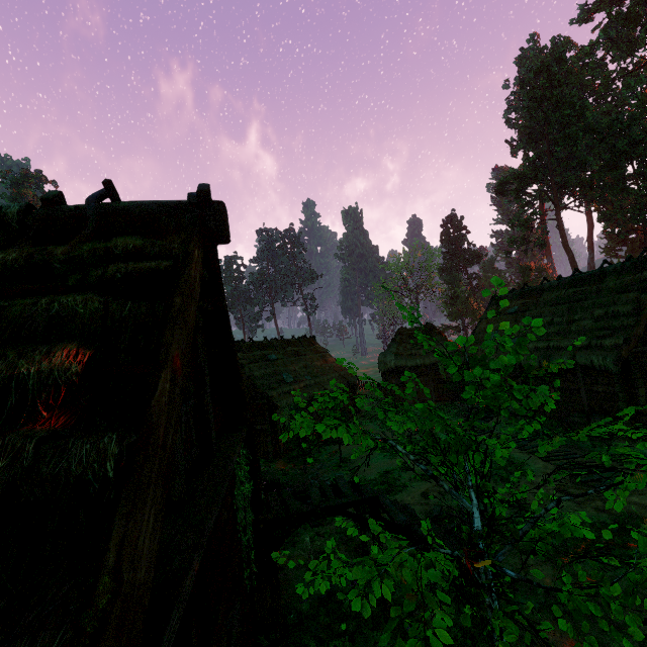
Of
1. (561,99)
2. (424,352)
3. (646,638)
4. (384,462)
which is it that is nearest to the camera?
(424,352)

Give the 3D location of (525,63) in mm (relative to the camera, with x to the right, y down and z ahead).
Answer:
(38984, -50318, 62531)

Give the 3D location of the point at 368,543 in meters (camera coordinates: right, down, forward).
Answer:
(1.23, 6.00, 8.83)

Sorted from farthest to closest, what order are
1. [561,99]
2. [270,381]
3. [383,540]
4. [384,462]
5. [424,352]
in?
[561,99] → [270,381] → [384,462] → [424,352] → [383,540]

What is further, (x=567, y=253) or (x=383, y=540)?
(x=567, y=253)

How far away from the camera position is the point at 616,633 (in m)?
2.65

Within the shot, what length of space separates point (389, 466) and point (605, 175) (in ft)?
140

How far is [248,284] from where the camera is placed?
76375 millimetres

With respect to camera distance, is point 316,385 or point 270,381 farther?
point 316,385

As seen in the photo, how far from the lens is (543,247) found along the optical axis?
4156 cm

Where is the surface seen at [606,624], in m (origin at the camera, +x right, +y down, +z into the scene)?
(2.36, 2.51, 2.70)

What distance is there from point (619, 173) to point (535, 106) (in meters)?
13.5

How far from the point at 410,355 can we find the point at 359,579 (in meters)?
25.8

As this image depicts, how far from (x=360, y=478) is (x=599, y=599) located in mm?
9251

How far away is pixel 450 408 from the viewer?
23.2 m

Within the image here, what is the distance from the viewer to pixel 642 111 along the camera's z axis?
37688 millimetres

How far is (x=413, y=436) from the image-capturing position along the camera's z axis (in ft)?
65.2

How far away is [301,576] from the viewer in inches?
310

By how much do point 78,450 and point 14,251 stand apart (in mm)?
3084

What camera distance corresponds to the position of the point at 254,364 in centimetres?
2286

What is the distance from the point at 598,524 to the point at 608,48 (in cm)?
6569

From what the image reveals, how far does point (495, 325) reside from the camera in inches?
915

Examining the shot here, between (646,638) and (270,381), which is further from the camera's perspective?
(270,381)
